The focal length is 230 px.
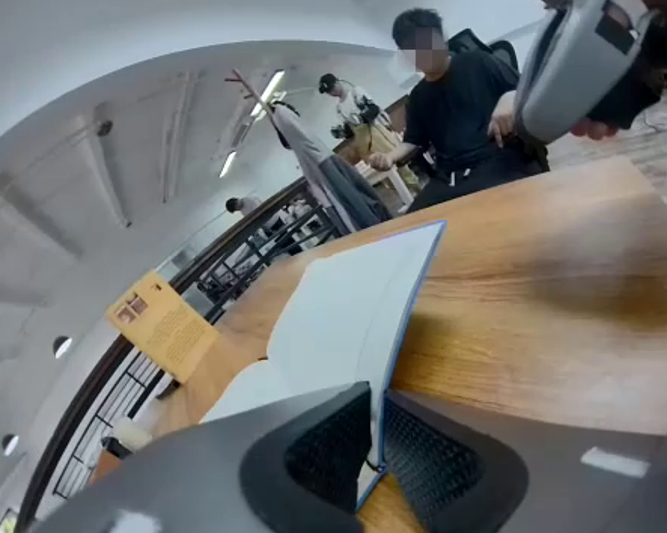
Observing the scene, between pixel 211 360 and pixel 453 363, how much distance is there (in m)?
0.508

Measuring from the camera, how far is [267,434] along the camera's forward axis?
64 mm

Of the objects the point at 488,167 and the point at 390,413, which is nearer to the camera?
the point at 390,413

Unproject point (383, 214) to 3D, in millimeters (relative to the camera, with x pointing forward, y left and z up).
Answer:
(1244, -276, 298)

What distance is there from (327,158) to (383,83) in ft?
13.393

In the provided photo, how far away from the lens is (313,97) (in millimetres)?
4546

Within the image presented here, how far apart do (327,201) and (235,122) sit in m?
5.122

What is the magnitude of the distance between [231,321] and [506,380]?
2.175ft

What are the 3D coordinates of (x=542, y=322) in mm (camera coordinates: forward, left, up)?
(96, -121, -33)

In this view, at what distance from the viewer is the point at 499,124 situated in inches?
20.23

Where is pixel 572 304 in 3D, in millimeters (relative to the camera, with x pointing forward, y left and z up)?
(88, -139, -22)

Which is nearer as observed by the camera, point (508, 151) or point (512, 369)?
point (512, 369)

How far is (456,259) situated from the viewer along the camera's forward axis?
0.196 metres

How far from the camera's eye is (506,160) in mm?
691

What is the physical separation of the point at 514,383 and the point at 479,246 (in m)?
0.139

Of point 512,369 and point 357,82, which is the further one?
point 357,82

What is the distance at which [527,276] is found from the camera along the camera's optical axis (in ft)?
0.415

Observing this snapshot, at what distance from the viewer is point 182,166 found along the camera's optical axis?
4.830m

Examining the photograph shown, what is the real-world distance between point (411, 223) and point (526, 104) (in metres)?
0.265

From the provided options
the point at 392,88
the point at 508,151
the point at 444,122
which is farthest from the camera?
the point at 392,88

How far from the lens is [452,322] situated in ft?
0.481

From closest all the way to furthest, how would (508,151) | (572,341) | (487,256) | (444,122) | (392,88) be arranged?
(572,341) < (487,256) < (508,151) < (444,122) < (392,88)

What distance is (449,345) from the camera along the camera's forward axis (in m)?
0.134
